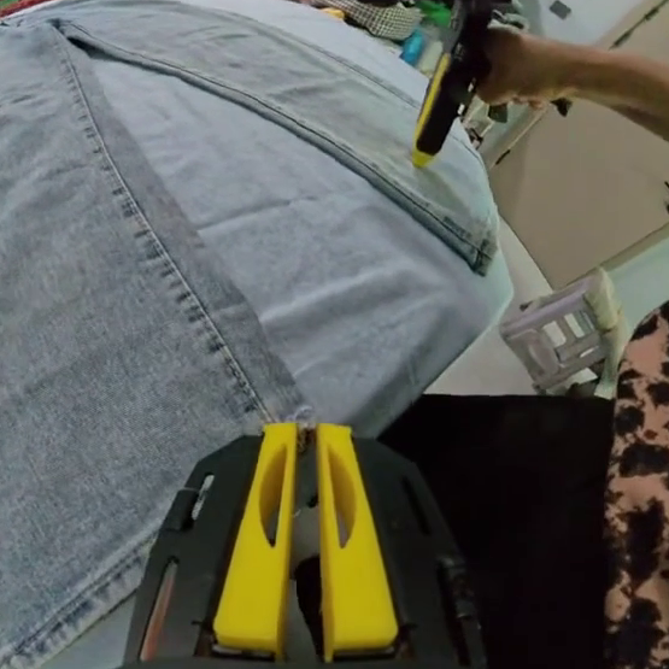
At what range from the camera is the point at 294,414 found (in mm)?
184

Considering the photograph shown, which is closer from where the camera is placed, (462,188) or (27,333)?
(27,333)

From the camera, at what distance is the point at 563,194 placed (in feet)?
5.915

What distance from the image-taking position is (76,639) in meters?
0.086

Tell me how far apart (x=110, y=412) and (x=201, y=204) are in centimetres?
16.0

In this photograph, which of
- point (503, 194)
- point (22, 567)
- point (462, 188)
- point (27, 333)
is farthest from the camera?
point (503, 194)

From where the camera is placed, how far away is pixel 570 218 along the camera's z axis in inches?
72.34

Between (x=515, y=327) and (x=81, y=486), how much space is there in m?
1.840

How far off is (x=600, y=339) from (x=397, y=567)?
1.726 metres

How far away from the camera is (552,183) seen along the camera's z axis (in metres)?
1.828

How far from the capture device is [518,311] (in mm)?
1774

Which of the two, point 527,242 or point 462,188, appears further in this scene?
point 527,242

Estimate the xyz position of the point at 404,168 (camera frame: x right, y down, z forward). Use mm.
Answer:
(75, -181, 354)

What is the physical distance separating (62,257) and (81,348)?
0.071 metres

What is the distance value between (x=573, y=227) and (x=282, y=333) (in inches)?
92.21

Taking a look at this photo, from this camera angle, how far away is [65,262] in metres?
0.175

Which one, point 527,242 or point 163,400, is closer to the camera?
point 163,400

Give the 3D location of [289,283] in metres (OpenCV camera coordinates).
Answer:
(-0.029, -0.034, 0.228)

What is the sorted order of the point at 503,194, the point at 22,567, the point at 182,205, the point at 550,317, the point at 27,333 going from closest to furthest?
the point at 22,567 < the point at 27,333 < the point at 182,205 < the point at 550,317 < the point at 503,194

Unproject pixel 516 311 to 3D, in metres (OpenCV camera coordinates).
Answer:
(0.987, -0.171, 1.764)

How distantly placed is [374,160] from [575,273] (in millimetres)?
2236

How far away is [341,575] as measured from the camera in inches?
2.40

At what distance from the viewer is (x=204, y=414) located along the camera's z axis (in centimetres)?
16.5
